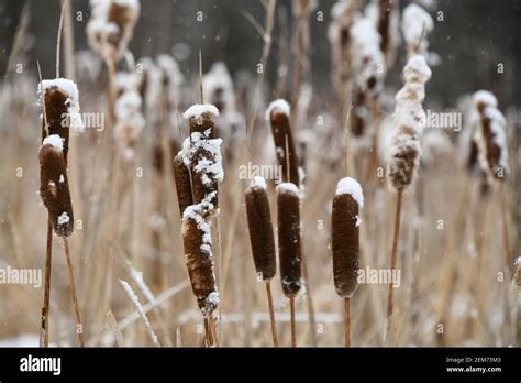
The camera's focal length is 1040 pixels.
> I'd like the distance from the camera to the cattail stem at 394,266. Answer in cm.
130
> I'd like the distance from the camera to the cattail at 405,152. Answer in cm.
128
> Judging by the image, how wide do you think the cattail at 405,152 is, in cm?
4
